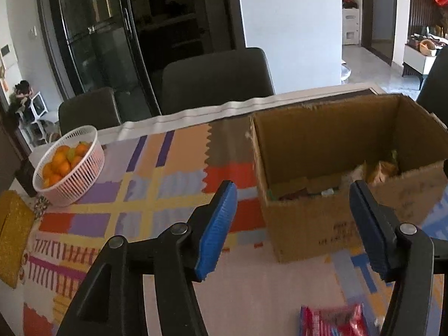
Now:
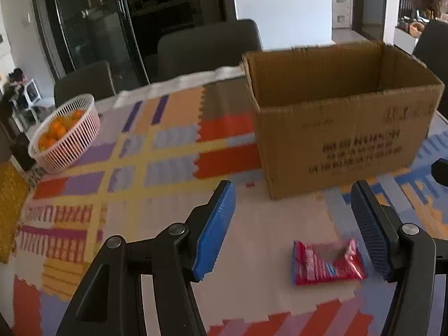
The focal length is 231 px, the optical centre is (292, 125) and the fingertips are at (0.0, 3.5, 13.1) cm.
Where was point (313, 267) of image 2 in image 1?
[318, 332]
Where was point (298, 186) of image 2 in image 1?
[307, 253]
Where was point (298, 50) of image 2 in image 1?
[309, 108]
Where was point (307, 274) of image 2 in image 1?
out of view
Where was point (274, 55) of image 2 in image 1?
[283, 115]
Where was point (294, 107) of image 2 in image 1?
[305, 201]
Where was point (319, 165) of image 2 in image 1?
[329, 237]
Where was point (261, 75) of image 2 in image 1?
[270, 139]
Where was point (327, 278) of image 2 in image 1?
out of view
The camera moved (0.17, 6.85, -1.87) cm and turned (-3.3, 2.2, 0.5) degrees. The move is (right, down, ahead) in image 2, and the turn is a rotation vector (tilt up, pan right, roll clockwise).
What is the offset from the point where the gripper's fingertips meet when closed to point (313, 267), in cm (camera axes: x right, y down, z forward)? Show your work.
Same point in image 1: (318, 332)
Lens distortion: too large to triangulate
Depth: about 21.2 cm
Right of the camera: about 2.2 cm
Down from the camera: about 15.2 cm
Offset = (right, down, depth) - fingertips = (2.2, 15.2, 21.2) - (0.0, 3.5, 13.1) = (2.2, 11.7, 8.1) cm
Between the fingers? no
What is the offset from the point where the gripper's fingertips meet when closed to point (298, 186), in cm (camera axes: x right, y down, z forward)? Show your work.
Same point in image 1: (307, 253)
Lens distortion: too large to triangulate
Depth: about 28.9 cm
Right of the camera: about 0.8 cm
Down from the camera: about 7.9 cm
Offset = (right, down, depth) - fingertips = (0.8, 7.9, 28.9) - (0.0, 3.5, 13.1) = (0.8, 4.4, 15.8) cm
Between the fingers? no
